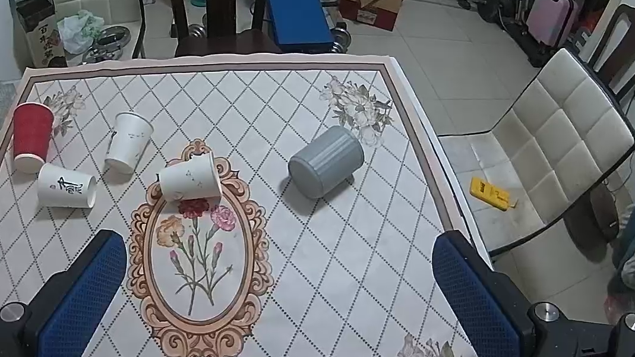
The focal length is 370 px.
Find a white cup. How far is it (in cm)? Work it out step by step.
Location: (189, 177)
Opposite edges: (183, 161), (194, 199)
Apparent size = √((194 - 183)² + (199 - 161)²) = 40 px
Physical size ≈ 5.8 cm
Depth = focal length · physical size / apparent size = 370 · 5.8 / 40 = 53.6 cm
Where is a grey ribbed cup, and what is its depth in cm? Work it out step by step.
Location: (325, 160)
Opposite edges: (311, 142), (341, 181)
Apparent size = √((341 - 311)² + (181 - 142)²) = 49 px
Physical size ≈ 7.6 cm
Depth = focal length · physical size / apparent size = 370 · 7.6 / 49 = 57.4 cm
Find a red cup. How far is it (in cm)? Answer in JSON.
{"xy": [31, 136], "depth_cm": 53.9}
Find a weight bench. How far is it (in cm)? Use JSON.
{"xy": [300, 16], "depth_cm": 182.0}
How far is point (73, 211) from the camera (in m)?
0.525
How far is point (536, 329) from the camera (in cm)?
6.1
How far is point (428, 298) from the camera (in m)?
0.480
